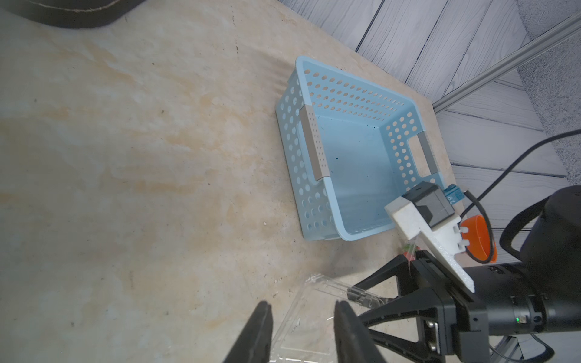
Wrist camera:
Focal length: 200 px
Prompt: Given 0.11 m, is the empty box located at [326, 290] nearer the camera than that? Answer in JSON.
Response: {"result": false}

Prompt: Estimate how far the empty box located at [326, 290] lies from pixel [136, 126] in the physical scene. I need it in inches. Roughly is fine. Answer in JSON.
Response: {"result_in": 11}

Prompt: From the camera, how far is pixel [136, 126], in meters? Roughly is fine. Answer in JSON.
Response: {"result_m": 0.20}

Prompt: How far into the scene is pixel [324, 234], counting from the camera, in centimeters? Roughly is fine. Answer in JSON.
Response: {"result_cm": 23}

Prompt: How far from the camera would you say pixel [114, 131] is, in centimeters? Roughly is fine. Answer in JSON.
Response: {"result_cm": 19}

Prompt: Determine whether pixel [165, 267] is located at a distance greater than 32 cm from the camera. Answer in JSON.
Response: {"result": false}

